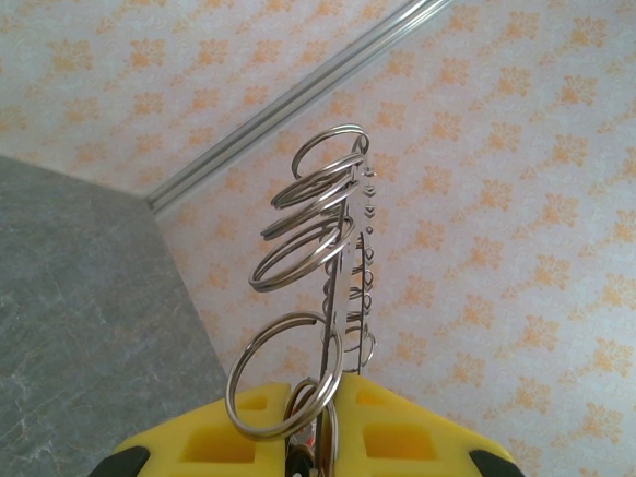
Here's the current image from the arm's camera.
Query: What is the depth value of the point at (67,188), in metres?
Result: 0.619 m
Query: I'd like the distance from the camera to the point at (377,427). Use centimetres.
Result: 7.2 cm
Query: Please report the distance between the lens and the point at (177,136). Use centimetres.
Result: 74.0 cm
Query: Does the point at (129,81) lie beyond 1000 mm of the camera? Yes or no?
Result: no
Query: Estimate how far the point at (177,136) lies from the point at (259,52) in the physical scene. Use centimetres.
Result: 20.4 cm
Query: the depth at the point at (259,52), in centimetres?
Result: 66.6 cm
